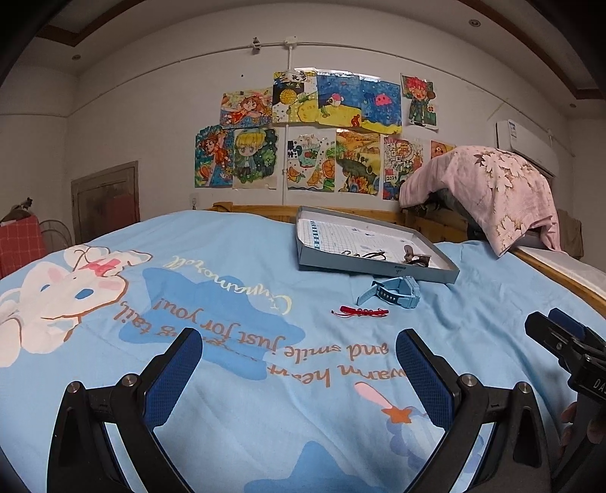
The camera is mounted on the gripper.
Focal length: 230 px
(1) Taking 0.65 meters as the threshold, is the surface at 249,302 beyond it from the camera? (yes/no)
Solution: no
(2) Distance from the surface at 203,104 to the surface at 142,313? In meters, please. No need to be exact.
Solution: 1.42
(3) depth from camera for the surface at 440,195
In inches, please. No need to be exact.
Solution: 34
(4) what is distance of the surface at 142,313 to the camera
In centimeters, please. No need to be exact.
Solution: 20
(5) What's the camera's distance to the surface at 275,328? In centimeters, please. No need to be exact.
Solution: 27
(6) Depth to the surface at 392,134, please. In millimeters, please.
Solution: 1125
